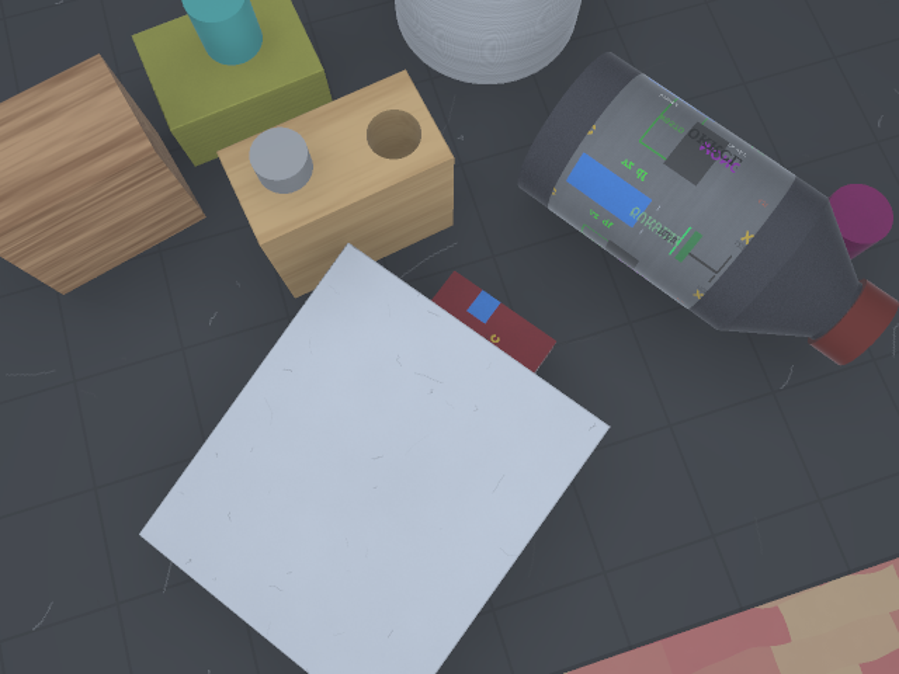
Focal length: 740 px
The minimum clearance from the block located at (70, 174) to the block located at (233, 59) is 0.007m.
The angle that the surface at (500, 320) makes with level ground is 0°.
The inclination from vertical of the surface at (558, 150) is 42°.
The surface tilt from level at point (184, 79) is 0°.
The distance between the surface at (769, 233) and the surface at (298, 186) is 0.159m.
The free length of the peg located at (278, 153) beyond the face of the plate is 0.010m.
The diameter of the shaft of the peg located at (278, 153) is 0.019m.
